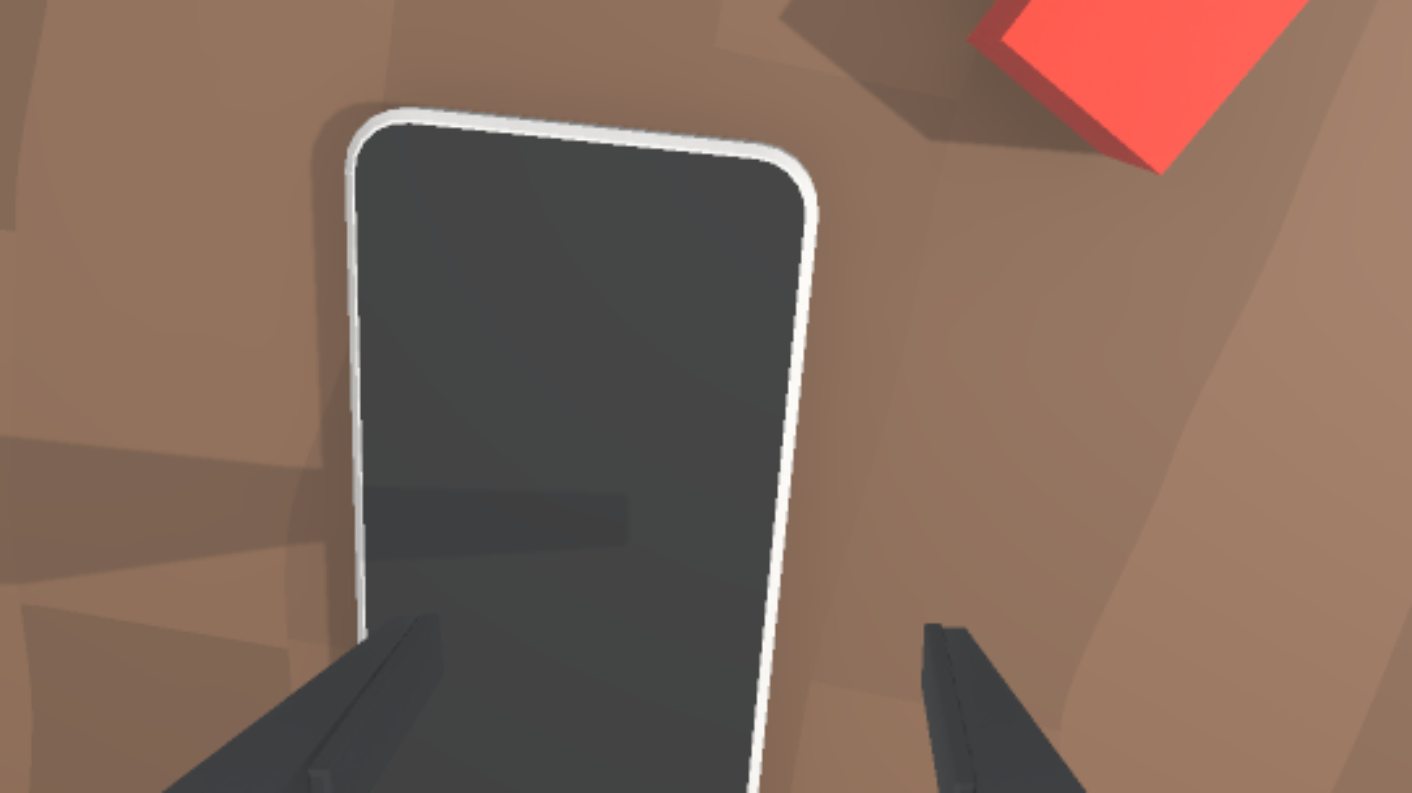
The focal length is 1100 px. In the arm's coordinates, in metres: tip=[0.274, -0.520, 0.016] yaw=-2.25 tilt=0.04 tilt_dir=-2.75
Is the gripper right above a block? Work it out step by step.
Block: at (1139, 14)
Spot straight below the gripper: (705, 511)
Gap right in the image ≈ 0.057 m
Gap up in the image ≈ 0.078 m
Image right, in the arm's axes = (cos(yaw), sin(yaw)) = (cos(-2.25), sin(-2.25)) = (-0.628, -0.778)
Image up, in the arm's axes = (-sin(yaw), cos(yaw)) = (0.778, -0.628)
Move = gap right · image right + gap up · image up = 0.057 · (-0.628, -0.778) + 0.078 · (0.778, -0.628) = (0.025, -0.093) m
New position = tip + move = (0.274, -0.520) + (0.025, -0.093) = (0.299, -0.613) m
Length of the move = √(0.025² + (-0.093)²) = 0.096 m
Lined up (within 0.02 m)? 0.096 ≥ 0.02, so no
